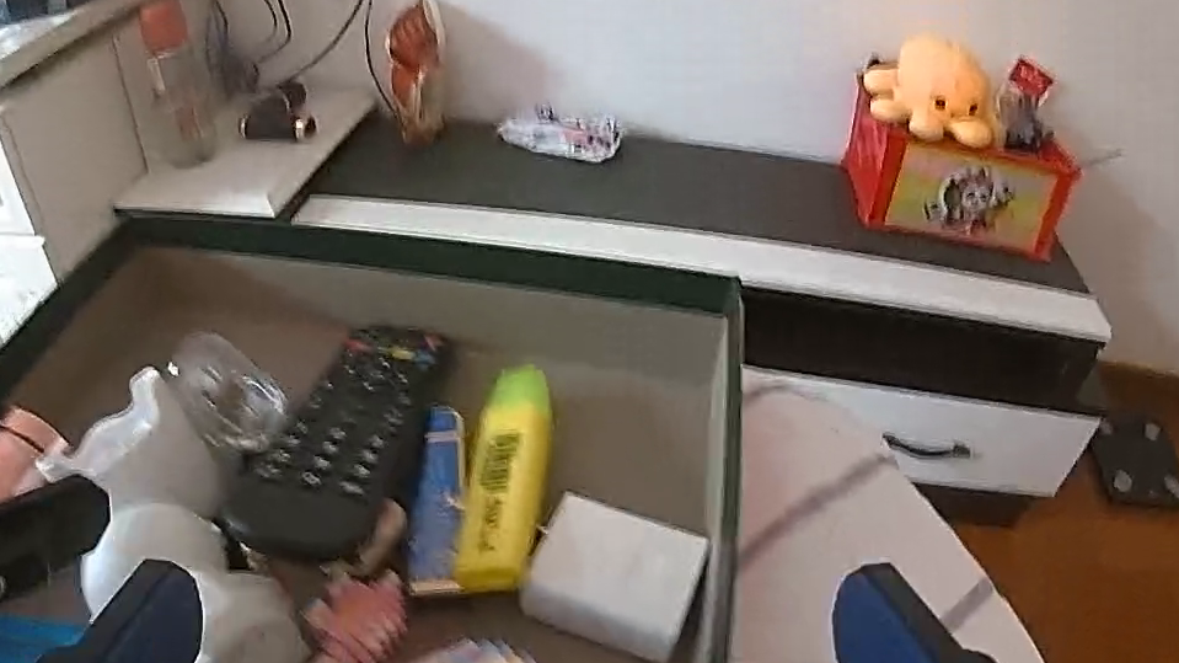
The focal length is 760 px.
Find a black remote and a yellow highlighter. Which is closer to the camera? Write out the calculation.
Black remote: pixel (311, 498), depth ≈ 21.3 cm
Yellow highlighter: pixel (515, 426), depth ≈ 26.5 cm
Depths: 21.3 < 26.5
Closer to the camera: black remote
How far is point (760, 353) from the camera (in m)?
0.981
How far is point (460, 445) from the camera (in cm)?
27.0
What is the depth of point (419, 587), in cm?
22.6
